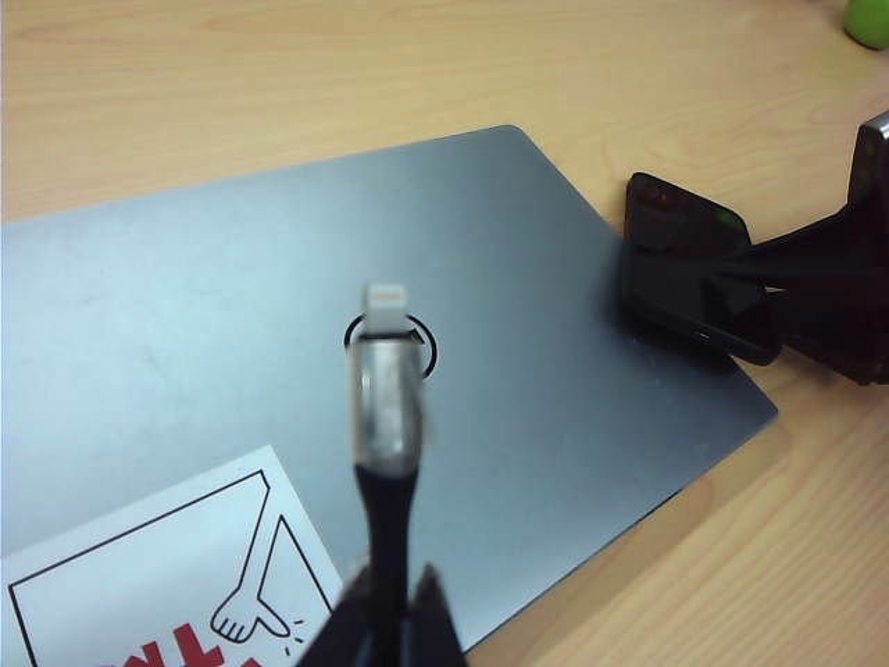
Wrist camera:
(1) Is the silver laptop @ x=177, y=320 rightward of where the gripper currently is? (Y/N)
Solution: N
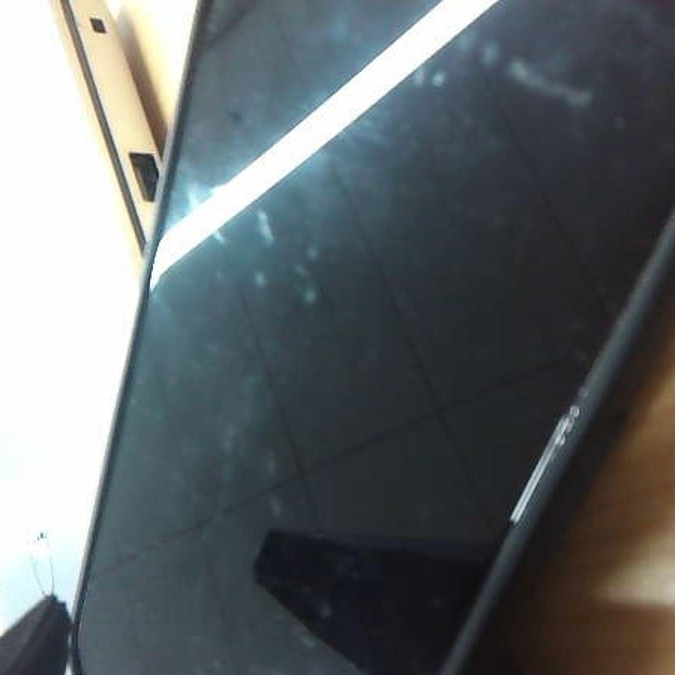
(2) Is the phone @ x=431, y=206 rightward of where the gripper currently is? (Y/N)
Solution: Y
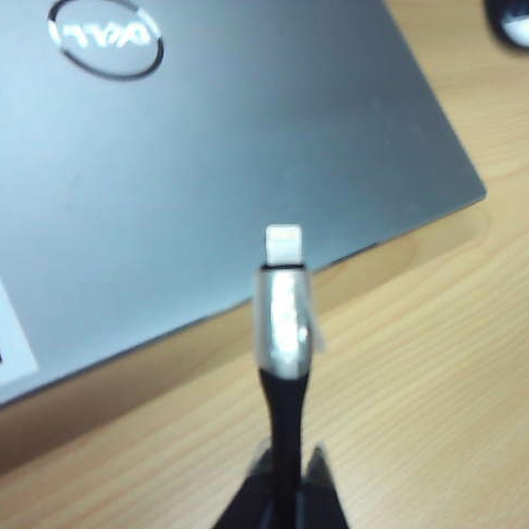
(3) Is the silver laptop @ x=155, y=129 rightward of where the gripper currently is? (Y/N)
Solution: N
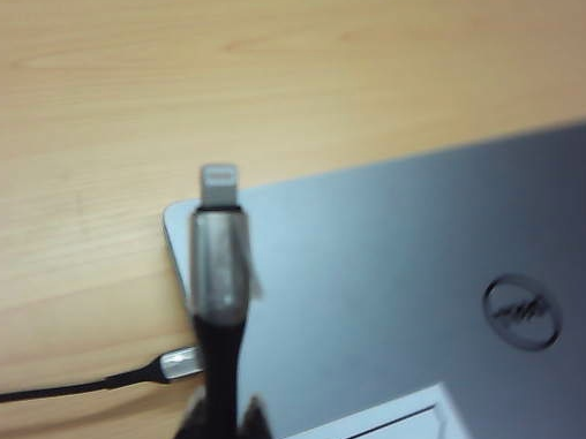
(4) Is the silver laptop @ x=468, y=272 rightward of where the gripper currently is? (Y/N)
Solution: Y
